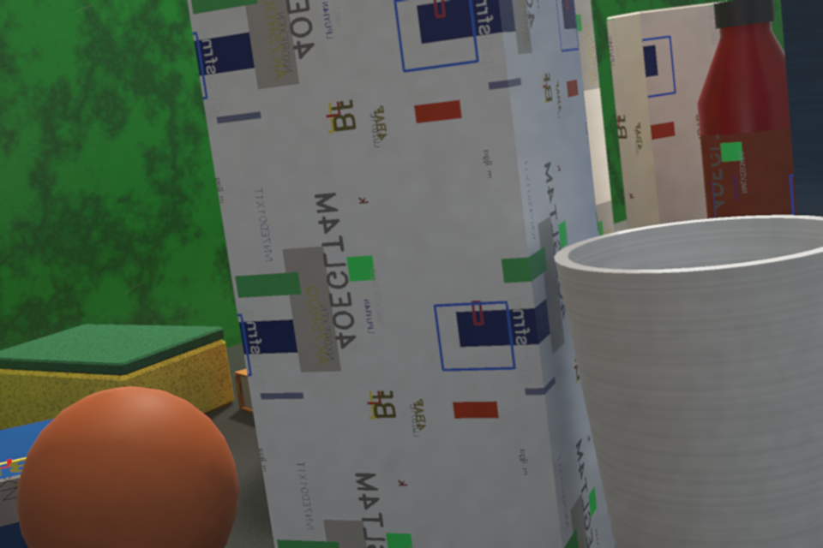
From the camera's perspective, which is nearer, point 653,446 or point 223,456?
point 653,446

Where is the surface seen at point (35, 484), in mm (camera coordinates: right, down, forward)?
(-109, 61, 338)

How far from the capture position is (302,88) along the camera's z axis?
0.28 m

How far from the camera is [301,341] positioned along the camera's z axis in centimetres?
29.5

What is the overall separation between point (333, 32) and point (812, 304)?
0.12 metres

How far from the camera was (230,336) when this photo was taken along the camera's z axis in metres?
1.10

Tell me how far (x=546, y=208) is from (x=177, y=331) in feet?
1.11

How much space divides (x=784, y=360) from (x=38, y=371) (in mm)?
419

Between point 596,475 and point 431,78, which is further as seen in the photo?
point 596,475

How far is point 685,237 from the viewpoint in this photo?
11.32 inches

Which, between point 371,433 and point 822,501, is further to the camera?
point 371,433

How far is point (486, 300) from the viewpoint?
0.898ft

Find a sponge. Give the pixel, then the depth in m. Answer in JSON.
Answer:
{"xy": [111, 364], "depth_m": 0.530}

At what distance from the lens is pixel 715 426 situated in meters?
0.23

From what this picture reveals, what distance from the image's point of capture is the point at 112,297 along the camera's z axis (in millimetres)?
1012

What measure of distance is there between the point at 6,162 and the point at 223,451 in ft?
2.16

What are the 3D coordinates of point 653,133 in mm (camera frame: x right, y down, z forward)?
(145, -85, 700)

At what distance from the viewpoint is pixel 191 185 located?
42.08 inches
